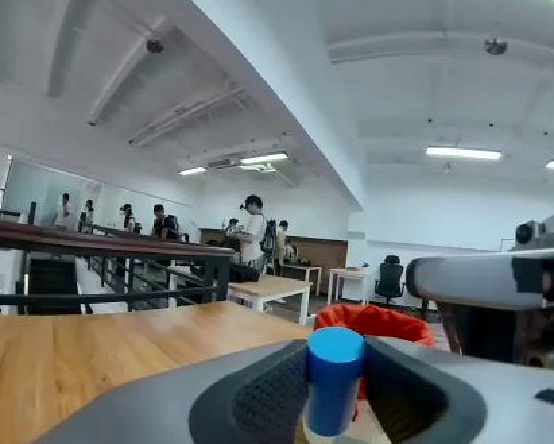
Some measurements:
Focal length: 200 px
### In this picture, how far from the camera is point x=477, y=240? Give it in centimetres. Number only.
283

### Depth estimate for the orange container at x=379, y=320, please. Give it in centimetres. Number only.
31

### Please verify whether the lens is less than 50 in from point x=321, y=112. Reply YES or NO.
NO.

